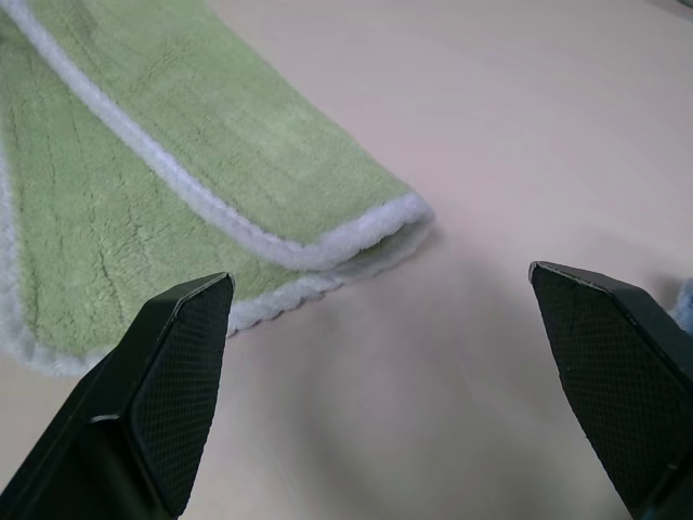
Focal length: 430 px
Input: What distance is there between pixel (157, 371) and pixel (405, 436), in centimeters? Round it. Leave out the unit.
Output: 9
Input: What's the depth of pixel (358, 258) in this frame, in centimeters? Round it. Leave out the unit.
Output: 17
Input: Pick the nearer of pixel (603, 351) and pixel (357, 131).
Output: pixel (603, 351)
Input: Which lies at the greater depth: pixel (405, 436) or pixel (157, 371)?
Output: pixel (405, 436)
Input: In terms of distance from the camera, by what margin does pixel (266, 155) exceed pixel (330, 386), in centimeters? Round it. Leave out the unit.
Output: 5
